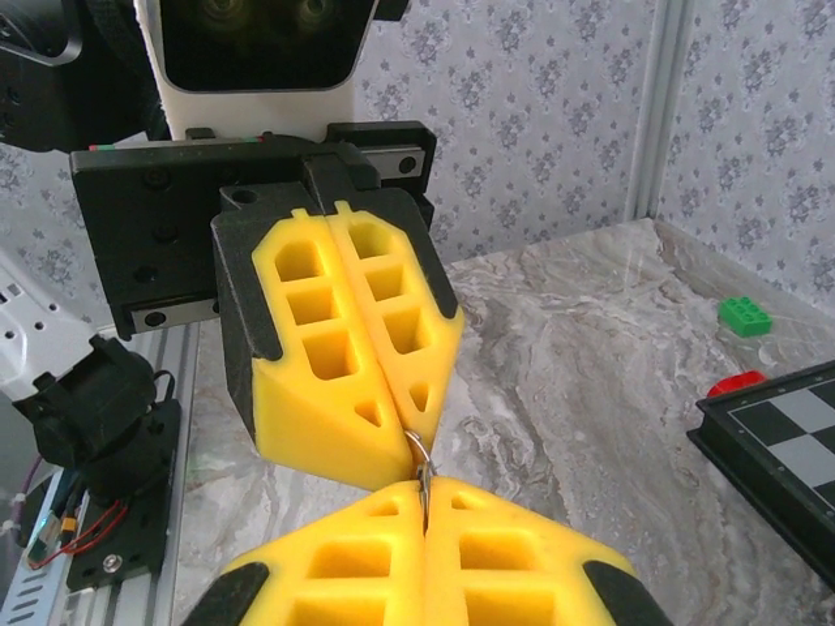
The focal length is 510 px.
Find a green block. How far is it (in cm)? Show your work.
Location: (740, 313)
Edges: (733, 330), (756, 305)
Size in the image = sqrt((756 - 733)^2 + (330 - 305)^2) = 34 px
Physical size ≈ 3.9 cm
Distance = focal length * physical size / size in the image = 510 * 3.9 / 34 = 58.5 cm
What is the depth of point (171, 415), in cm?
54.0
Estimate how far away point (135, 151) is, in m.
0.118
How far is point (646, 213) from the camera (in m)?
0.861
